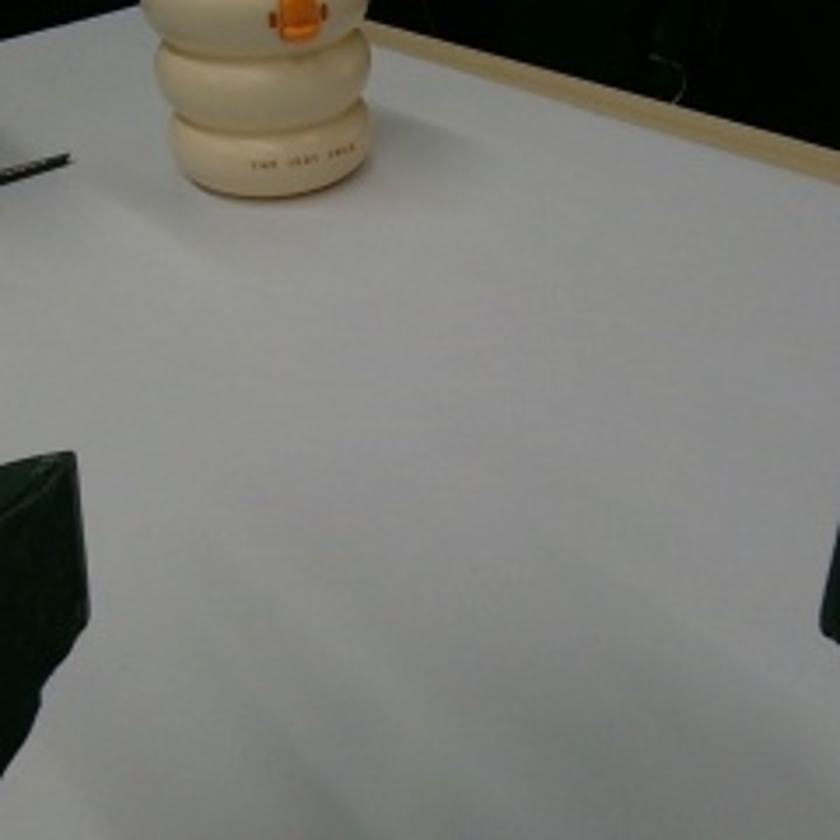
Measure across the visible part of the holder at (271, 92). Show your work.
Physical span ~ 9.1 cm
Edge pixels: (166, 99), (362, 99)
Span in pixels = 362 - 166 = 196 px
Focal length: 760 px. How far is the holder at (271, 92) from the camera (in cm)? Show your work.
Depth = focal length * physical span / span in pixels = 760 * 9.1 / 196 = 35.3 cm
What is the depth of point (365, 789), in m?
0.167
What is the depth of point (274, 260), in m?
0.330
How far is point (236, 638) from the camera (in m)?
0.196
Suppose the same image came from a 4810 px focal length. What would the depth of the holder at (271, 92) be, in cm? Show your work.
Depth = focal length * physical span / span in pixels = 4810 * 9.1 / 196 = 223.3 cm
